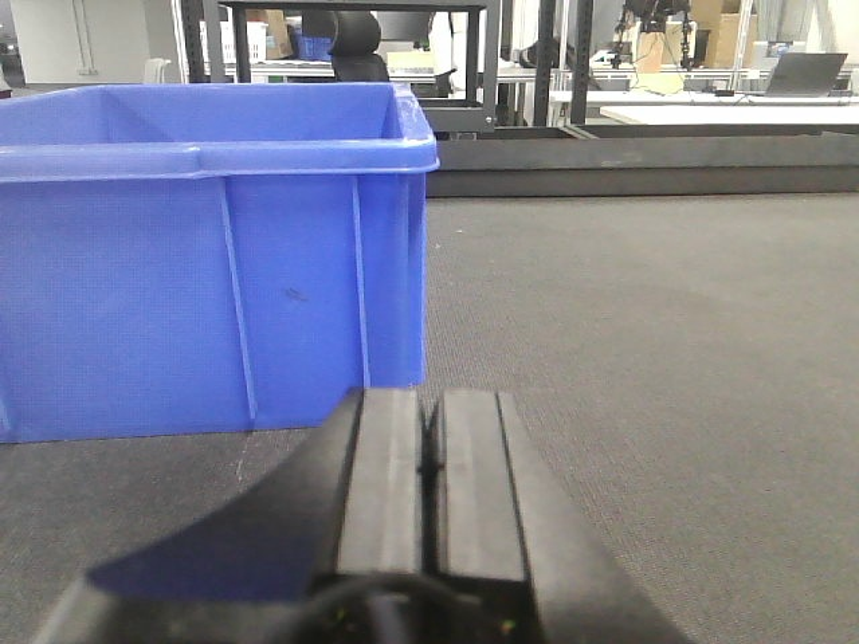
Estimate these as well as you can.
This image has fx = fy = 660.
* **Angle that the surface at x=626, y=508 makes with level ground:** 0°
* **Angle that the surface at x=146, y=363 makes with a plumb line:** 5°
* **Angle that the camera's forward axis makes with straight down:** 66°
